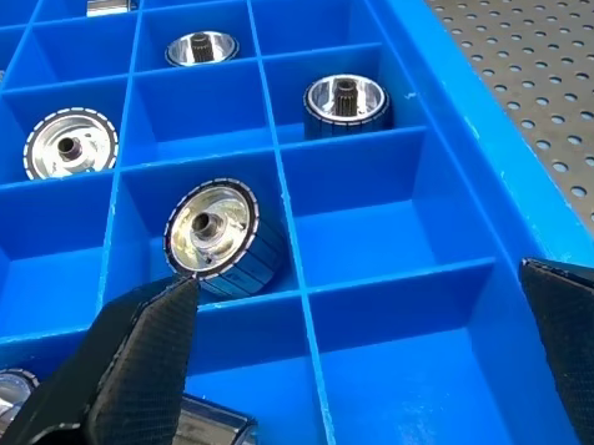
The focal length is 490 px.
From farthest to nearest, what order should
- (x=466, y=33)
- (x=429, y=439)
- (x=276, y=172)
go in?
(x=466, y=33) > (x=276, y=172) > (x=429, y=439)

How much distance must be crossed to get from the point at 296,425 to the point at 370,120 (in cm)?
10.7

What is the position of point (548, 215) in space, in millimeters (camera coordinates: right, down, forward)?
(56, -2, 107)

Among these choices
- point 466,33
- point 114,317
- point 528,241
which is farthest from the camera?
point 466,33

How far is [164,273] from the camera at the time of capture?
0.170 m

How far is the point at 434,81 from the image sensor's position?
147mm

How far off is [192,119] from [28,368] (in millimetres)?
114

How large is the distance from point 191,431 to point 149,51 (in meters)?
0.166

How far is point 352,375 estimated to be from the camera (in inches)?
5.51

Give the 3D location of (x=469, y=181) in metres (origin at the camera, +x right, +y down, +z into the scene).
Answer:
(0.047, -0.011, 0.132)

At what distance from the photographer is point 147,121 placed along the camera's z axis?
199mm

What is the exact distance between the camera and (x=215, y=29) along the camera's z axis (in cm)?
22.4

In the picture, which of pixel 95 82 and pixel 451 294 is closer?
pixel 451 294

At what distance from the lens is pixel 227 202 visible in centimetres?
15.6

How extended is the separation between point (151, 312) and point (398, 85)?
0.131 meters

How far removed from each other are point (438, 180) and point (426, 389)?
63 mm

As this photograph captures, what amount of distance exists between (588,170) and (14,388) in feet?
0.744

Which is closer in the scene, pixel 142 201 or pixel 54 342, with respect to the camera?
pixel 54 342

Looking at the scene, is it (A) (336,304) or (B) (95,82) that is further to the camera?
(B) (95,82)

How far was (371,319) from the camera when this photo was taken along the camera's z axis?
0.438 ft

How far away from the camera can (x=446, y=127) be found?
14.3 centimetres

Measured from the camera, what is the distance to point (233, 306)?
0.394 ft

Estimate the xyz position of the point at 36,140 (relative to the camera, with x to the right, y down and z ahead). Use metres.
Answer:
(-0.094, -0.030, 0.178)
